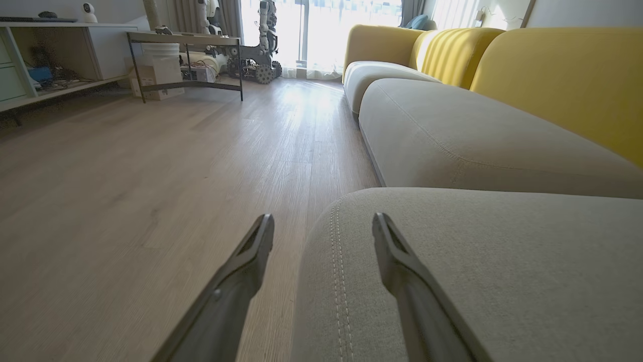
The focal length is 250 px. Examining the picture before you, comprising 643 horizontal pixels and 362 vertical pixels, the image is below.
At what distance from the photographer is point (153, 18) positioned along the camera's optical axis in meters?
2.295

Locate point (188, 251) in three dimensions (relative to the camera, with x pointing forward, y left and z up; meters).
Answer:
(0.691, 0.364, -0.195)

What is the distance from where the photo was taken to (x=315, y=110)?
82.49 inches

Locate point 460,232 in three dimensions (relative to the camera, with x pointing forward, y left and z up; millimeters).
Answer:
(278, -157, -57)

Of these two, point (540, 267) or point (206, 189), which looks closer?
point (540, 267)

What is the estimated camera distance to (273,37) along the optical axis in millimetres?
2926

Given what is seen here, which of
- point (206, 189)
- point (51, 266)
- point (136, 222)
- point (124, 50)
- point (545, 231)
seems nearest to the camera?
point (545, 231)

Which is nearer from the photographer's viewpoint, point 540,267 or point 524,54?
point 540,267

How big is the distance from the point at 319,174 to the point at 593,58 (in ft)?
3.384

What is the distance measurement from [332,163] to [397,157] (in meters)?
0.497

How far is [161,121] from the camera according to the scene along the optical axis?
1.584 m

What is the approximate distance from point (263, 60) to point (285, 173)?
237.1cm

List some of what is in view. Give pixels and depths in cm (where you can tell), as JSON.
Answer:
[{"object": "seat", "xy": [452, 261], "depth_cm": 24.1}, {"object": "metal table", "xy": [186, 40]}]

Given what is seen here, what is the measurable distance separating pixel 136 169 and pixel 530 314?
4.234 ft

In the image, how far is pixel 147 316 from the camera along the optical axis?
526 millimetres

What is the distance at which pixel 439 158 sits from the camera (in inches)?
22.89

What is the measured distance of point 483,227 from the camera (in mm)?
287

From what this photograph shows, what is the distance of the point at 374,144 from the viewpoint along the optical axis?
1.091 m
